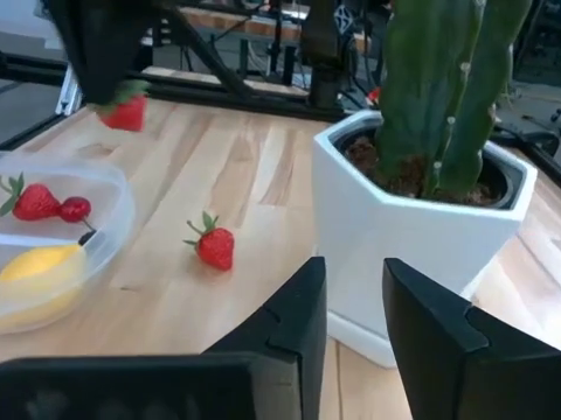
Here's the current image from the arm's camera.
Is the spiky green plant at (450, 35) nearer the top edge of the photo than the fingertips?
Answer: Yes.
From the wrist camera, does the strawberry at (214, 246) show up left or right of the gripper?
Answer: Easy: left.
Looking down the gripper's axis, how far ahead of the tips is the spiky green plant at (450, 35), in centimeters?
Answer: Approx. 10.9 centimeters.
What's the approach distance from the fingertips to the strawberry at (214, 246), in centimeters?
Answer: Approx. 18.6 centimeters.
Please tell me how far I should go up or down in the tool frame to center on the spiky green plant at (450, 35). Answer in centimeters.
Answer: You'd move 7.1 centimeters up.
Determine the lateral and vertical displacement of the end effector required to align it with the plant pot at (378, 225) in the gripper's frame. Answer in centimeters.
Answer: Go 1.5 centimeters right and 2.2 centimeters down.
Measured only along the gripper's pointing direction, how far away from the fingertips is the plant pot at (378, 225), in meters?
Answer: The plant pot at (378, 225) is 0.088 meters ahead.
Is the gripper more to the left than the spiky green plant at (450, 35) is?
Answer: Yes.
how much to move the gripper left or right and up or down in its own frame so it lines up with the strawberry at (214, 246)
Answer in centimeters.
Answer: You'd move 10.3 centimeters left and 8.1 centimeters down.
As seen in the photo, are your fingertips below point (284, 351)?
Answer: No.
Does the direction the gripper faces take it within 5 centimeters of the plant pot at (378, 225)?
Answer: Yes.
